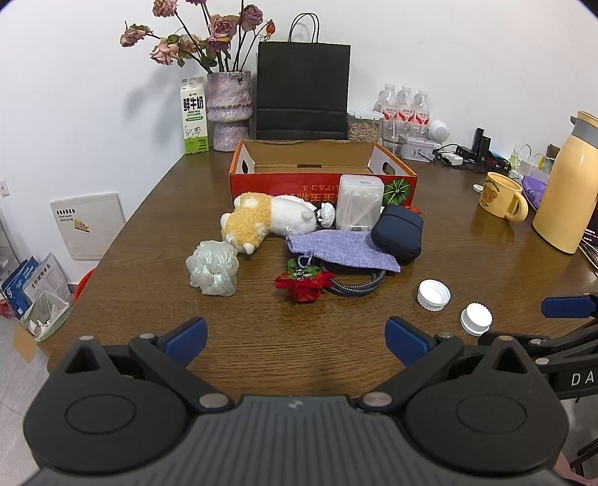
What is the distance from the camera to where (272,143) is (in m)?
0.619

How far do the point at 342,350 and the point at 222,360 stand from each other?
4.62 inches

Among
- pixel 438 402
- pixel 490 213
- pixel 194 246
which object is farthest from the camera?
pixel 490 213

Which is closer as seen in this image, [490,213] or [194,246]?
[194,246]

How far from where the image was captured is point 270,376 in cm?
23.7

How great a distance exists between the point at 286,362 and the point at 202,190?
0.417m

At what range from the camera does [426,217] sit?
482mm

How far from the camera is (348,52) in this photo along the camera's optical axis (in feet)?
1.985

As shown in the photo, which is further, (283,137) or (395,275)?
(283,137)

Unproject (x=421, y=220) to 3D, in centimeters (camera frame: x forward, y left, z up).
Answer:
(42.5, -20.5, 4.9)

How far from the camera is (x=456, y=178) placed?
0.686m

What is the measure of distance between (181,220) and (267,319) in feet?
0.860

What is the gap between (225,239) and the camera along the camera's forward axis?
1.157 ft

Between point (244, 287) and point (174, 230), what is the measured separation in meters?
0.184

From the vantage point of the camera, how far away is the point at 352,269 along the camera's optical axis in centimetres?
35.7

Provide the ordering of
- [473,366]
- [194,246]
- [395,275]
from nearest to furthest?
[473,366], [395,275], [194,246]

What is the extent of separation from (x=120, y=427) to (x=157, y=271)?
1.111 ft

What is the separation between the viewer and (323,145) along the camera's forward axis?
0.631 metres

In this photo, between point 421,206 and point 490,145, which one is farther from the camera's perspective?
point 490,145

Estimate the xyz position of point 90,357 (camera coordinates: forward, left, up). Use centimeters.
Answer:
(7.2, 7.2, -3.7)

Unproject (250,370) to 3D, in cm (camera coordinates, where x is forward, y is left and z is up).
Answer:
(24.0, 4.3, -11.2)

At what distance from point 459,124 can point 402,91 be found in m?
0.277

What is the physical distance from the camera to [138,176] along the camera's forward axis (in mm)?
895
